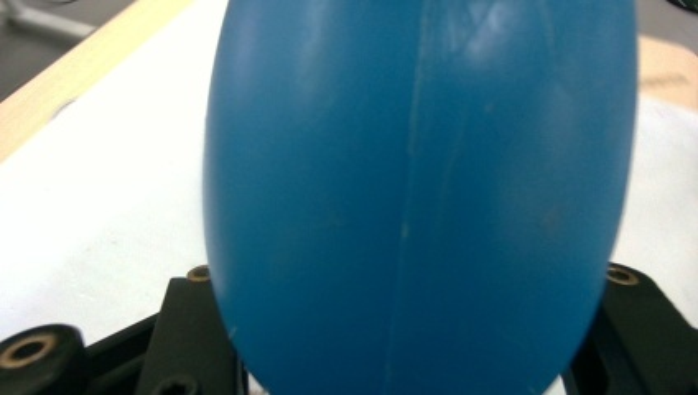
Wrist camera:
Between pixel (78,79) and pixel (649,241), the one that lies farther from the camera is pixel (78,79).
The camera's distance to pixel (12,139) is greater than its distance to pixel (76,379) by 256 mm.
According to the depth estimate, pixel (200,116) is 303 mm from the camera.
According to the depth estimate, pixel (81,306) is 225 mm from the camera.
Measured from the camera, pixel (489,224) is 52 mm away.
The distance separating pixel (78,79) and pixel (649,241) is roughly 512 mm.
